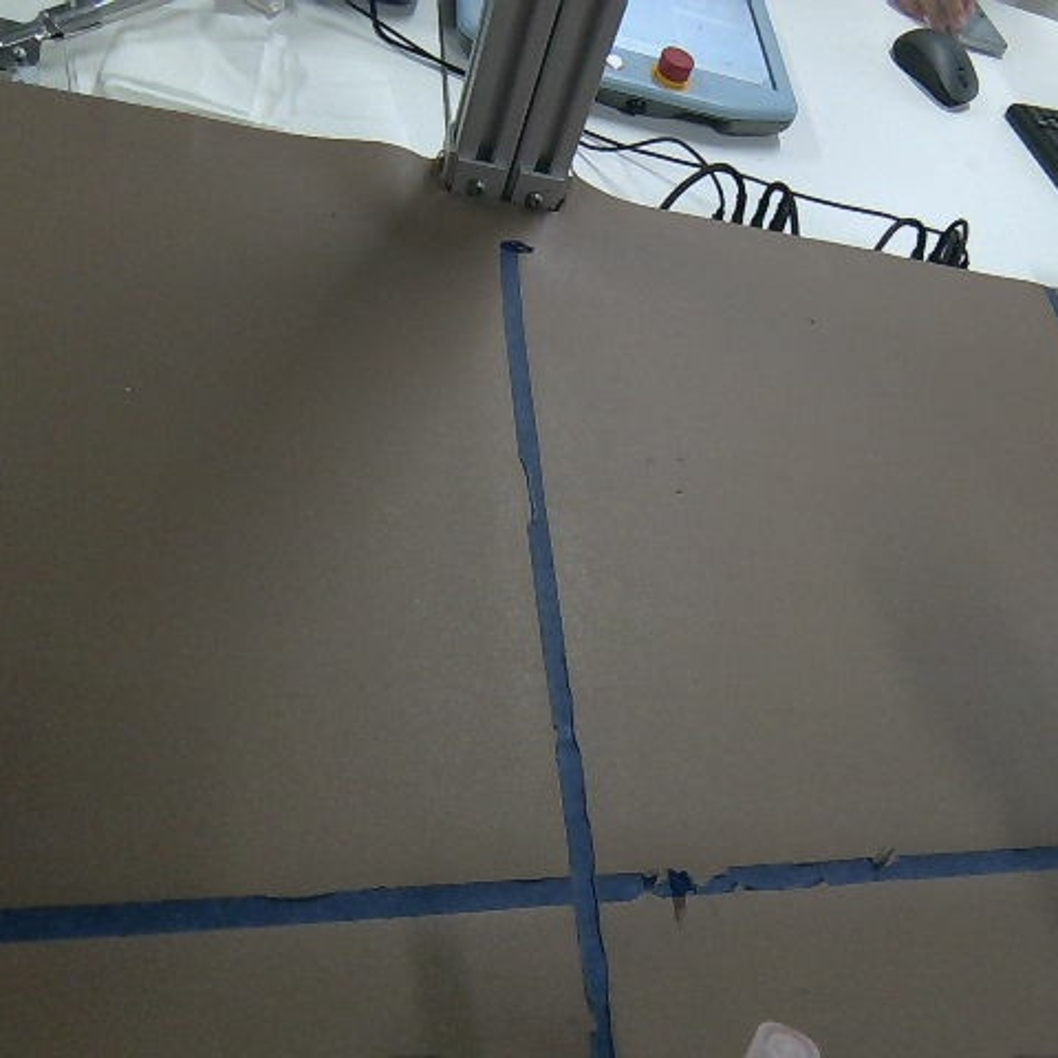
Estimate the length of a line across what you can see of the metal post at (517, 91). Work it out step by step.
Real size ~ 6.4 cm
Endpoints: (465, 77), (589, 110)
Size in the image = sqrt((589 - 465)**2 + (110 - 77)**2) = 128 px
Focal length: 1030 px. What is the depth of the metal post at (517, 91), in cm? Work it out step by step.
Distance = focal length * real size / size in the image = 1030 * 6.4 / 128 = 51.5 cm
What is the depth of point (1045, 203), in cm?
102.6
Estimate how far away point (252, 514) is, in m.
0.408
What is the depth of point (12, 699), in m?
0.338
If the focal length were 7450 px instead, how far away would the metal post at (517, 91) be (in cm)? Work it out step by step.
Distance = focal length * real size / size in the image = 7450 * 6.4 / 128 = 372.5 cm
